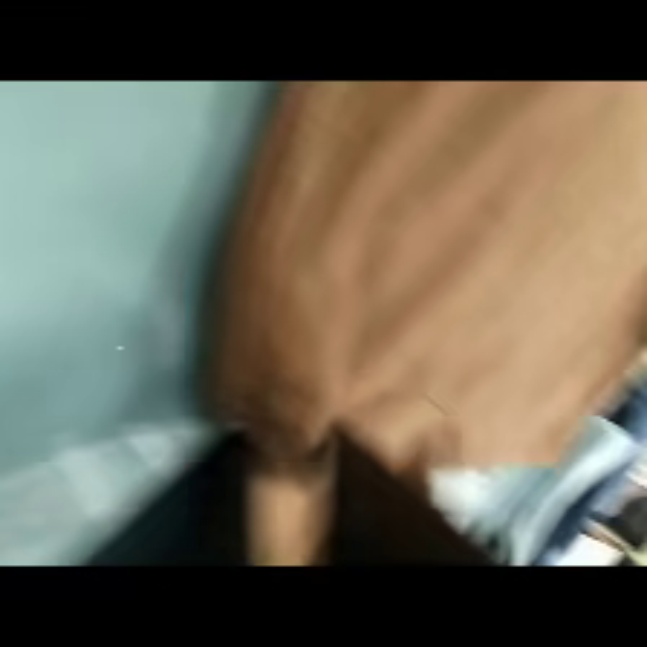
1. Between the surface at <70, 238> and the surface at <90, 215>, what's the distance? Reply in plain English.
The straight-line distance between the surface at <70, 238> and the surface at <90, 215> is 0.5 centimetres.
2. how far away is the surface at <79, 194> from the surface at <111, 122>
Reply in plain English.
Going straight from the surface at <111, 122> to the surface at <79, 194> covers 1.2 centimetres.
3. What depth does the camera see the surface at <79, 194> at? Reply in plain English.
The surface at <79, 194> lies at roughly 10.8 centimetres from the camera.
4. dist the surface at <33, 212> to the surface at <90, 281>? Reply in plain English.
Going straight from the surface at <33, 212> to the surface at <90, 281> covers 1.9 centimetres.
5. depth of the surface at <33, 212>
Reply in plain English.
The depth of the surface at <33, 212> is 10.4 centimetres.
